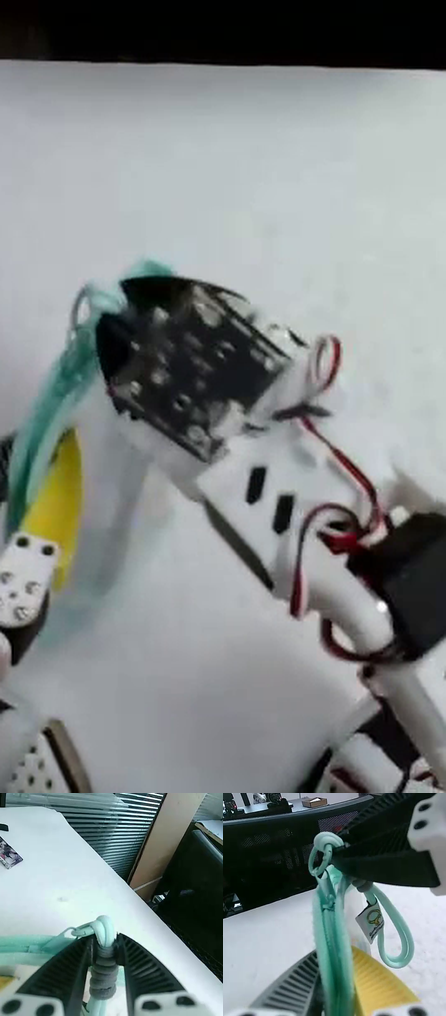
Give me the difference in range between the zipper at pixel <332, 933> and point <378, 1005>, the first being farther. Answer in a sentence.
My estimate is 3.2 cm.
Please tell me the depth of point <231, 863> as seen from the camera. Tell me briefly.
Roughly 56.9 cm.
Let me know the depth of point <248, 857>. Answer in a sentence.
The camera is 56.8 cm from point <248, 857>.
Determine whether point <246, 916> is positioned at a distance of less than 40 cm from the camera. (yes/no)
no
Which would the camera see as farther away: point <423, 950> or point <265, 804>? Answer in a sentence.
It's point <265, 804>.
Depth to point <263, 900>, please. Tell me briefly.
About 70.1 cm.
